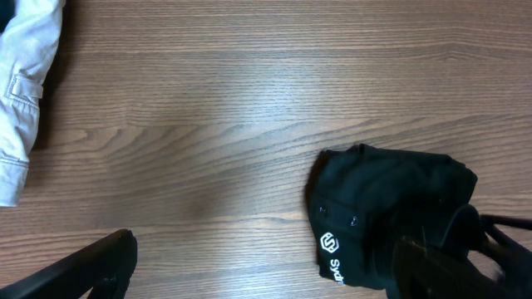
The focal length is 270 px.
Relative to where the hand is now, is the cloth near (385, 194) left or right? right
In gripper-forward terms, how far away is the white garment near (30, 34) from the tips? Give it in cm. 17.6
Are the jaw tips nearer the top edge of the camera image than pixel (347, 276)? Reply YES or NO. YES
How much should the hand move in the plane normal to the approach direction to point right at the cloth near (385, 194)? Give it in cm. right by 15.3; down by 13.2
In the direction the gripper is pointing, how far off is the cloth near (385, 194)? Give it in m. 0.217
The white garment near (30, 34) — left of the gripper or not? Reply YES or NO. YES
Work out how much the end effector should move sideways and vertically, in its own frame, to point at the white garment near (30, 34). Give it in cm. left by 20.0; up by 6.1
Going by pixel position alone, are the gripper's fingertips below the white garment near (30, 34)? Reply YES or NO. YES
